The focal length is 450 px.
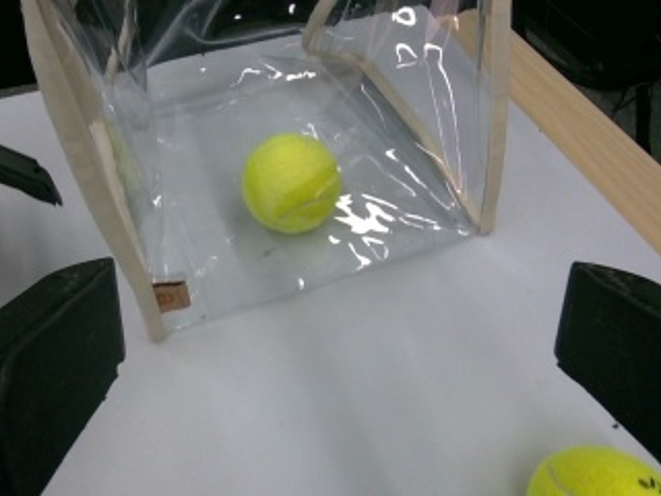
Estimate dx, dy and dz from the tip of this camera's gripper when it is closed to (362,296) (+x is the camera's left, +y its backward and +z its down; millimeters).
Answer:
(-20, -191, 26)

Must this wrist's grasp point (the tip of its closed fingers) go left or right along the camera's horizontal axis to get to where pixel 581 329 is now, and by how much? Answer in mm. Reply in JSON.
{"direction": "right", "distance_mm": 47}

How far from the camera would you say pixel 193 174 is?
34.7cm

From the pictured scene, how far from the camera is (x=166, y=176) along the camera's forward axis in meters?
0.34

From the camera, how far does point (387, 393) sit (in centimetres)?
27.1

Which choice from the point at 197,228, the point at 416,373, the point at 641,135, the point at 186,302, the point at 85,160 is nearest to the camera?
the point at 85,160

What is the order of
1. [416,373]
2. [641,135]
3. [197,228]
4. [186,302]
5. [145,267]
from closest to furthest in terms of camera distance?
1. [145,267]
2. [186,302]
3. [416,373]
4. [197,228]
5. [641,135]

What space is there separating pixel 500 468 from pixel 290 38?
1.285ft

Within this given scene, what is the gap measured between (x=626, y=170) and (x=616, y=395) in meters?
0.40

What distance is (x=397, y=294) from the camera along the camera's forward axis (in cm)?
30.7

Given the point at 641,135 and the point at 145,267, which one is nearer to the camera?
the point at 145,267

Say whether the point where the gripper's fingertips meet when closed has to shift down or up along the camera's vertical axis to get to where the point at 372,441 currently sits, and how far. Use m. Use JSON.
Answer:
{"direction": "down", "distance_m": 0.103}

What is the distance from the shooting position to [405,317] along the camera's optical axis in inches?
11.74

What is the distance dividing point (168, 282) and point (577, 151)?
377mm

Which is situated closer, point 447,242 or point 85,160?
point 85,160

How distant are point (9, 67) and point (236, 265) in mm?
1176

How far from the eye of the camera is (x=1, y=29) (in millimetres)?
999

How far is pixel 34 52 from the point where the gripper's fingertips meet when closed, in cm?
11.2

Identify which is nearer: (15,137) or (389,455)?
(389,455)

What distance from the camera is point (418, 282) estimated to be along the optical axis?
1.026 ft

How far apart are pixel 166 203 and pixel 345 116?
171mm

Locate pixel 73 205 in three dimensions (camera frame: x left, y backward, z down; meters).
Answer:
(0.191, -0.321, -0.031)

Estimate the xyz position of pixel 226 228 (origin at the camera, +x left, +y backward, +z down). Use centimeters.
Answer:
(7.6, -32.3, -1.4)

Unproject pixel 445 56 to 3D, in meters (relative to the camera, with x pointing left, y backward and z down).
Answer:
(-0.111, -0.445, -0.187)

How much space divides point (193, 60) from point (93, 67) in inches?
11.14

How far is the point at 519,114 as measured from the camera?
412 millimetres

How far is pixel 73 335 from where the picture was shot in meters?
0.06
